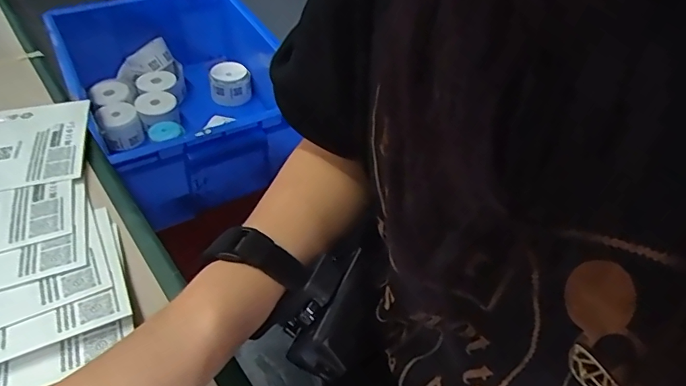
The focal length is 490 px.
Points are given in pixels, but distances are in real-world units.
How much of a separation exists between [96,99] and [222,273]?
0.69 metres

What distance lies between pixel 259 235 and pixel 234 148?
39.2cm

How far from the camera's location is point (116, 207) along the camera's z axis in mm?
348

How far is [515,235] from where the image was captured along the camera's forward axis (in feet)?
0.61

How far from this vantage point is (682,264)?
5.35 inches

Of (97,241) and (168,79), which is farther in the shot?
(168,79)

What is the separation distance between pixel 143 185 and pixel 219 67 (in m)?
0.34

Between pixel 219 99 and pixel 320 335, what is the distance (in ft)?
2.30

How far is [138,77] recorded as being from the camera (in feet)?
2.83

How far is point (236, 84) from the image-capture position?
2.832 ft

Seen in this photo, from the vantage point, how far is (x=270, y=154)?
2.228ft

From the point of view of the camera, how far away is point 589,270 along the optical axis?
0.519 ft

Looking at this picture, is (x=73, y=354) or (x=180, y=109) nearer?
(x=73, y=354)

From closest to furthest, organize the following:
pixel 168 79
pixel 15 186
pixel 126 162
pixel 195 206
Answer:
pixel 15 186, pixel 126 162, pixel 195 206, pixel 168 79

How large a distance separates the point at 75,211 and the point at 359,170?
0.19m

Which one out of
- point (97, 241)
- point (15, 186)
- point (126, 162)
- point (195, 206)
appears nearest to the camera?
point (97, 241)

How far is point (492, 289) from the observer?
20.4 centimetres

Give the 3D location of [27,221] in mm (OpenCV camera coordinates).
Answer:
(-202, 18, 311)

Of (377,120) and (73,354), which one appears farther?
(73,354)

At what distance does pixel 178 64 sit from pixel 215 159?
356mm

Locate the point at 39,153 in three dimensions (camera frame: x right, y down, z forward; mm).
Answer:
(-229, -30, 366)

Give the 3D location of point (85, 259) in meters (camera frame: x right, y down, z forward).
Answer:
(-0.153, 0.039, 0.288)

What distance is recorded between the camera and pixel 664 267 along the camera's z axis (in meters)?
0.14
